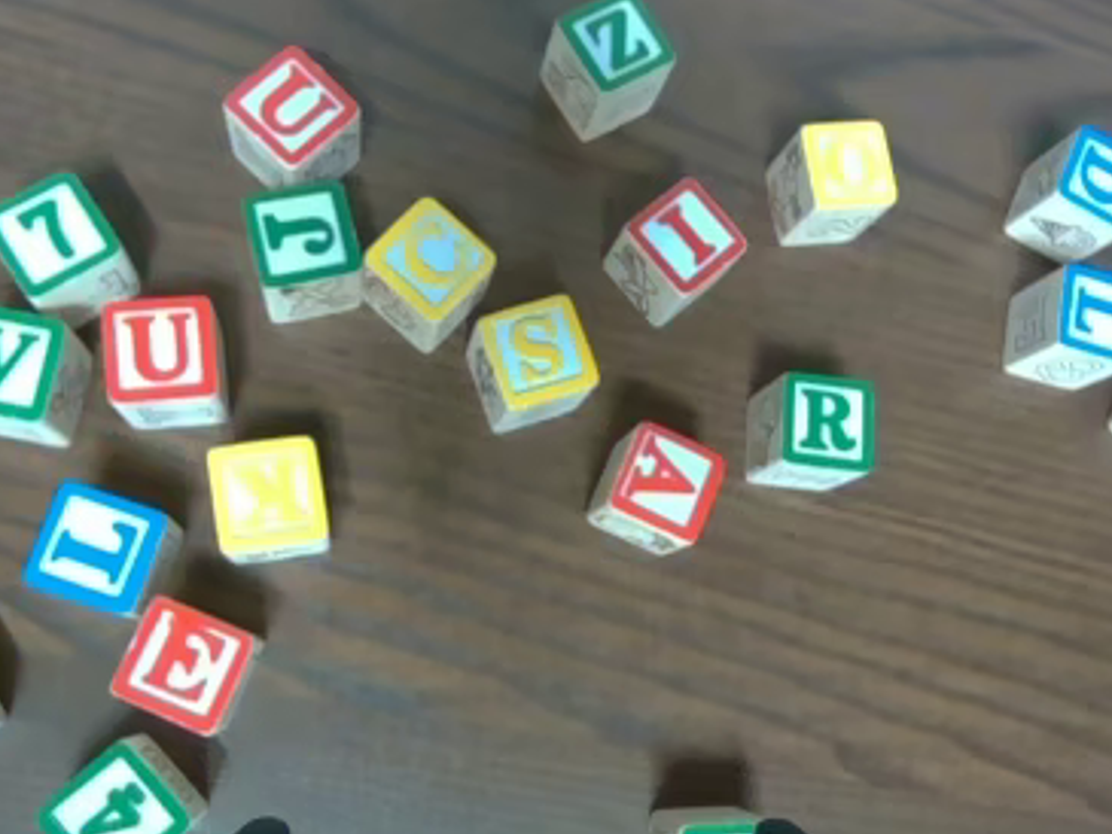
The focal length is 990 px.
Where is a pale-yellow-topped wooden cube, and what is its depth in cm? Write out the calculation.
Position in the image: (830, 175)
Endpoints: (821, 122), (841, 242)
Apparent size = sqrt((841 - 821)^2 + (242 - 122)^2) = 122 px
Physical size ≈ 4.0 cm
Depth = focal length * physical size / apparent size = 990 * 4.0 / 122 = 32.5 cm
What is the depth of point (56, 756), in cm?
28.6
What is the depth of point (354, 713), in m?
0.30
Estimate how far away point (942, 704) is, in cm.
33.0
